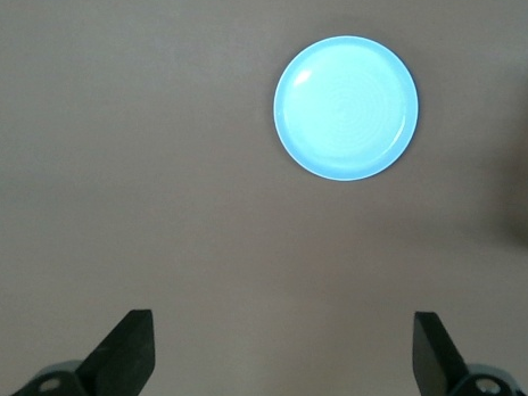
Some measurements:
- How broad is the blue plate, in centimetres?
- 18.4 cm
- How far into the scene is the blue plate, counting from the camera, in centimetres?
- 58.1 cm
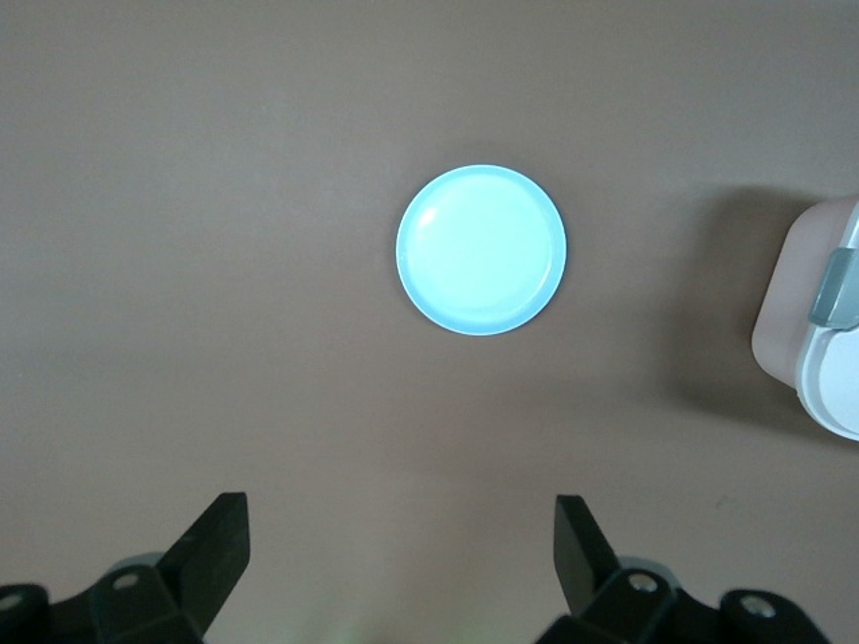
- How far into the scene is the blue plate, counting from the camera, in centimetres?
- 58.1 cm
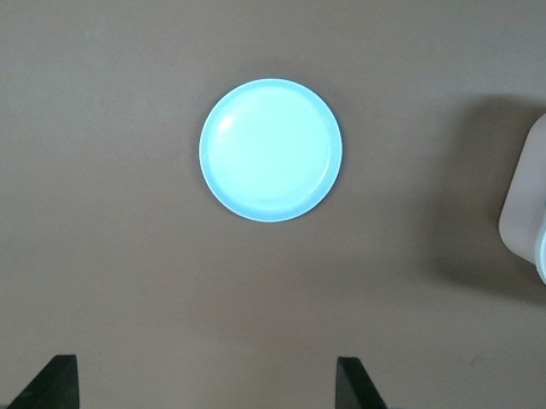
- How far into the scene is the blue plate, counting from the camera, in centimetres?
- 58.2 cm
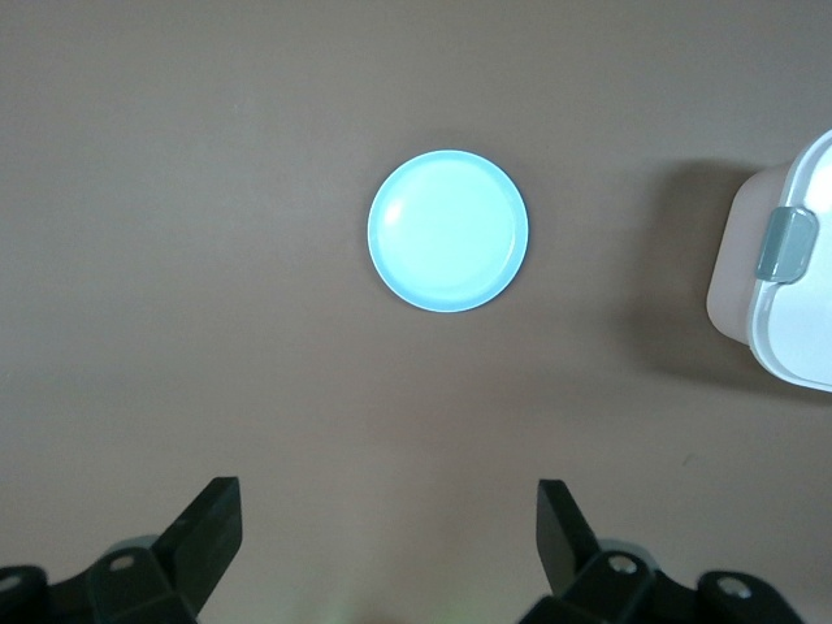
- How far into the scene is the blue plate, counting from the camera, in centimetres?
- 59.4 cm
